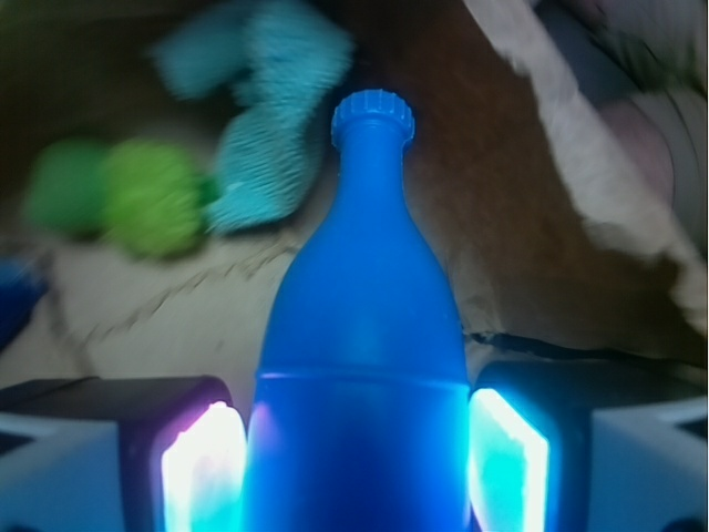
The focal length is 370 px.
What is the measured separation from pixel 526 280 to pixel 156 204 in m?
0.155

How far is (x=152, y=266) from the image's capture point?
0.167m

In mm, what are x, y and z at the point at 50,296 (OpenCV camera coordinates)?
(-127, 11, 154)

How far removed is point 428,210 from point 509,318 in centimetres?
6.4

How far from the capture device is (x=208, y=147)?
0.606ft

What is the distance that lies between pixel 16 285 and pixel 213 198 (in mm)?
96

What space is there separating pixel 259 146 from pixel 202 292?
0.071m

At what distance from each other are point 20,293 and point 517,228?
8.37 inches

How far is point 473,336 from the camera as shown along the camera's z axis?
0.547 feet

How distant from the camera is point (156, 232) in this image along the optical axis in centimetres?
15.0

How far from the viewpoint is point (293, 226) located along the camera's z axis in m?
0.184

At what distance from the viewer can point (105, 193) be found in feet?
0.469

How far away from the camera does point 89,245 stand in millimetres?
163

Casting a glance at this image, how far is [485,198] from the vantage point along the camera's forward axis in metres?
0.152

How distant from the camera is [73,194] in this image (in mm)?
141

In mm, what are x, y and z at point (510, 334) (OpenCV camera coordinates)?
(79, 29, 163)

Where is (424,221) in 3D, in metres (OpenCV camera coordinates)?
(0.045, -0.025, 0.184)

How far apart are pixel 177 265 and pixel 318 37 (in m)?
0.116
